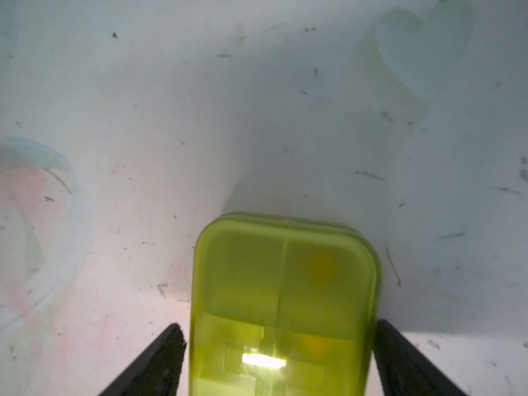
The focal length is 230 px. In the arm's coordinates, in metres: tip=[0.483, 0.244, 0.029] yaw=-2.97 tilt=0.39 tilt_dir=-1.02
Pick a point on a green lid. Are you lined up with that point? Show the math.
Green lid: at (261, 328)
Spot straight below the gripper: (272, 330)
Offset right in the picture ≈ -0.003 m
Offset up in the picture ≈ 0.007 m
Picture right, in the arm's axes = (cos(yaw), sin(yaw)) = (cos(-2.97), sin(-2.97)) = (-0.985, -0.171)
Picture up, in the arm's axes = (-sin(yaw), cos(yaw)) = (0.171, -0.985)
Move = offset right * picture right + offset up * picture up = -0.003 * (-0.985, -0.171) + 0.007 * (0.171, -0.985) = (0.004, -0.006) m
Target = tip + move = (0.483, 0.244) + (0.004, -0.006) = (0.487, 0.238) m
Distance to move = sqrt(0.004^2 + (-0.006)^2) = 0.007 m
Lined up (within 0.02 m)? 0.007 < 0.02, so yes
